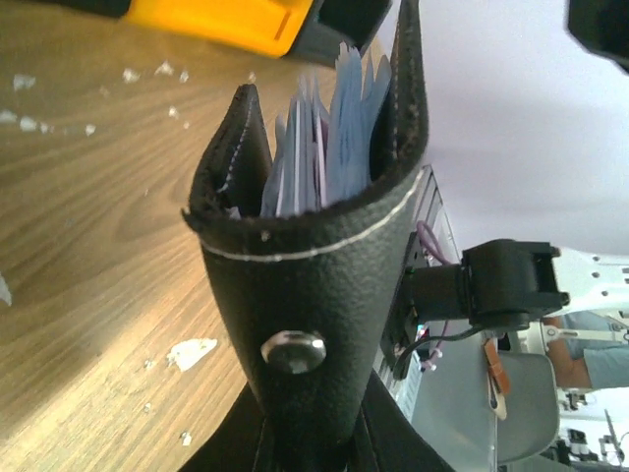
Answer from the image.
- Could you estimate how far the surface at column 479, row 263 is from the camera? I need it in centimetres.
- 38.5 cm
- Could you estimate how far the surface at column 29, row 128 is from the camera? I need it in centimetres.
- 14.2 cm
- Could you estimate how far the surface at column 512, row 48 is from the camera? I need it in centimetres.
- 53.4 cm
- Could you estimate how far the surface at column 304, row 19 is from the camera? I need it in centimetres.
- 24.4 cm
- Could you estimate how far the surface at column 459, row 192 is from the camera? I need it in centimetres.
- 67.9 cm
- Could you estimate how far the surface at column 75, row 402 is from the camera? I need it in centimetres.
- 14.0 cm
